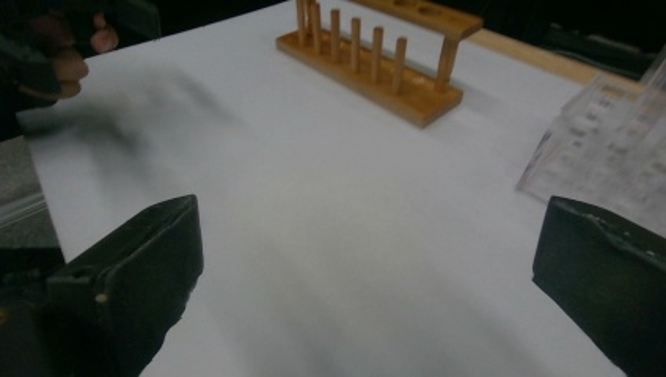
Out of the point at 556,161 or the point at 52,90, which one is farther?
the point at 556,161

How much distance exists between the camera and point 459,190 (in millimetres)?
278

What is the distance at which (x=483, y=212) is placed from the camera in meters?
0.262

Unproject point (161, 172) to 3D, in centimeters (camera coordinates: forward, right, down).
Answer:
(29.7, -14.9, -1.4)

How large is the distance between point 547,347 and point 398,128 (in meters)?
0.216

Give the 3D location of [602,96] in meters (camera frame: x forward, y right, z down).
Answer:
(0.242, 0.193, -0.065)

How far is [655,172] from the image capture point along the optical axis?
20.4 centimetres

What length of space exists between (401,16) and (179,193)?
0.842 feet

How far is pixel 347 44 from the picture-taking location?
0.432 metres

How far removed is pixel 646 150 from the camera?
8.14 inches

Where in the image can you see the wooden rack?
(382, 60)

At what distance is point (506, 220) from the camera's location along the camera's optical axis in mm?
256

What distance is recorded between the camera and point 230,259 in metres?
0.235

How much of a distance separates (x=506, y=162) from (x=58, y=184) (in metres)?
0.385

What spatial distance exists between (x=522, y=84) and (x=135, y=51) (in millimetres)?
494

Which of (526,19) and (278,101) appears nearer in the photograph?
(278,101)

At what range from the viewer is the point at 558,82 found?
0.389 metres

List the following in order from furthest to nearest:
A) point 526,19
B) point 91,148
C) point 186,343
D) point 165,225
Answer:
point 526,19 → point 91,148 → point 186,343 → point 165,225
